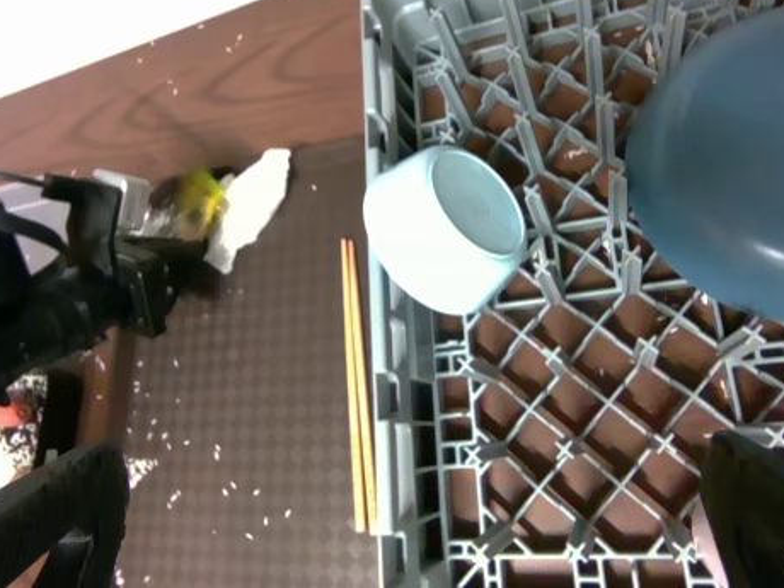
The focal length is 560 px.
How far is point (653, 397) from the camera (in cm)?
37.6
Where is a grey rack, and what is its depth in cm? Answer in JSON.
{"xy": [515, 60], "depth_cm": 39.1}
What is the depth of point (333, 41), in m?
0.566
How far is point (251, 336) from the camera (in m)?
0.501
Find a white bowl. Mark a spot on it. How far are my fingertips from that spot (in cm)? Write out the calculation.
Where the fingertips would meet: pixel (419, 481), depth ≈ 9.5 cm
White bowl: pixel (438, 207), depth ≈ 33.5 cm
Ahead = object depth - fingertip depth = 33.5 - 9.5 = 24.0 cm
Right of the fingertips ≈ 1.1 cm
Down from the fingertips ≈ -7.8 cm
Straight-line distance = √(ahead² + right² + down²) = √(24.0² + 1.1² + (-7.8)²) = 25.3 cm
